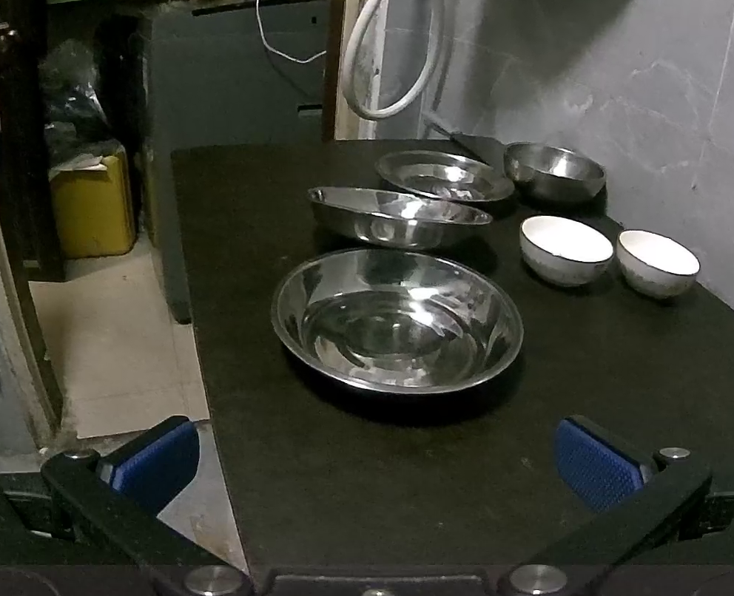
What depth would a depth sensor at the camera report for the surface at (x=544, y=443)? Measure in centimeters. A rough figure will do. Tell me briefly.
Along the camera's viewing axis, the surface at (x=544, y=443) is 32 centimeters out.
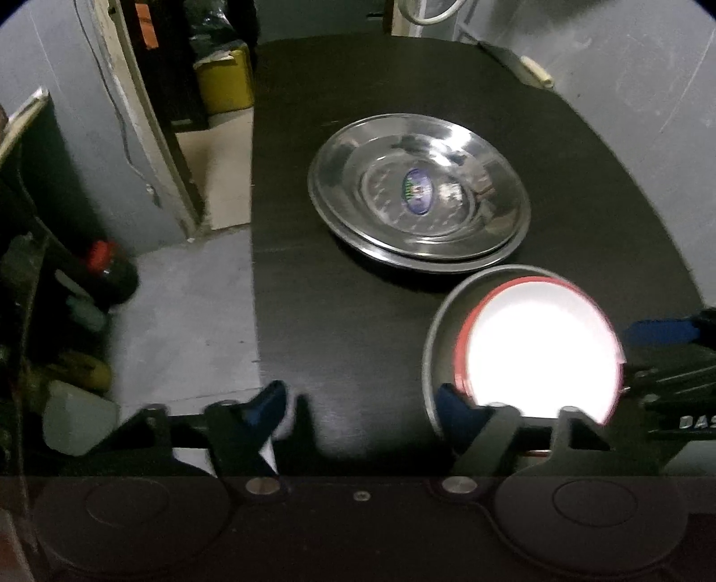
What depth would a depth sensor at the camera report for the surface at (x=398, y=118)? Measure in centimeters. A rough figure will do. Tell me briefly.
Along the camera's viewing axis, the surface at (x=398, y=118) is 26 centimeters out.
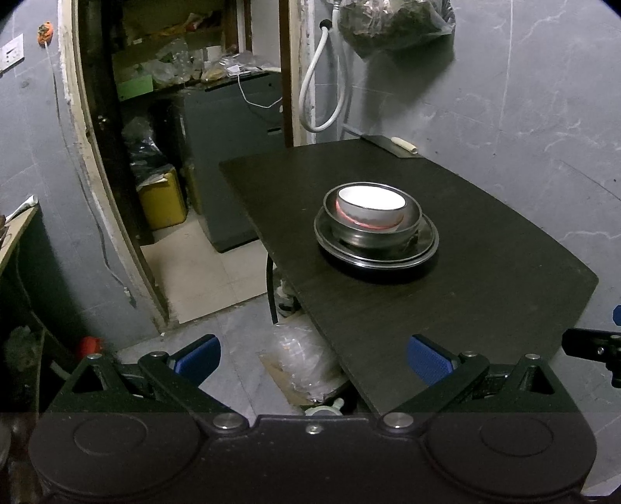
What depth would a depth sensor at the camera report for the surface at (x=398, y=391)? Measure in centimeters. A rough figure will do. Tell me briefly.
Along the camera's viewing axis, the surface at (x=398, y=391) is 24 centimeters out.
